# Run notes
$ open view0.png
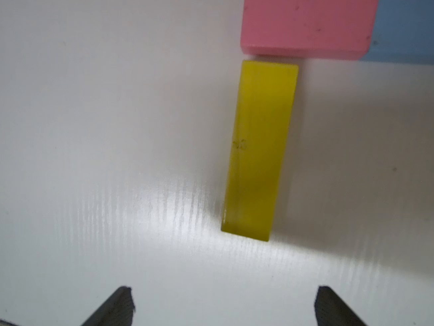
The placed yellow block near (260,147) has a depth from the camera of 12 centimeters.
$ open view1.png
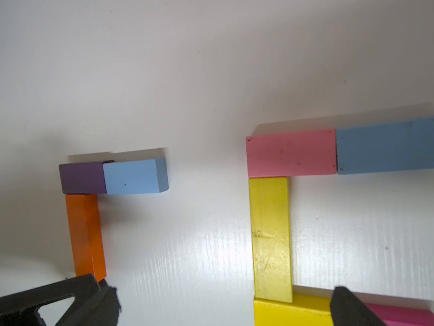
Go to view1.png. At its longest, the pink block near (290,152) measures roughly 6 centimeters.
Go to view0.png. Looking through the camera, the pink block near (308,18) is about 11 centimeters away.
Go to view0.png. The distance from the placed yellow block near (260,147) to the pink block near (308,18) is 6 centimeters.
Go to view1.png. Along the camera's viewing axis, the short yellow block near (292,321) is 17 centimeters out.
